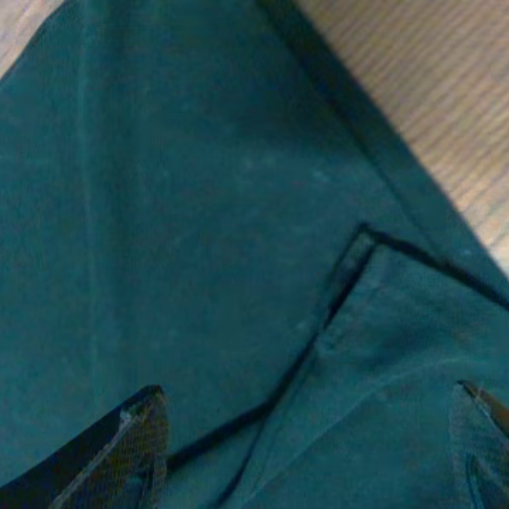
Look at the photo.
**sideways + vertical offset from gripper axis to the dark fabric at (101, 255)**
Left 10.5 cm, down 2.7 cm

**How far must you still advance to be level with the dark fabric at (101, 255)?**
13.8 cm

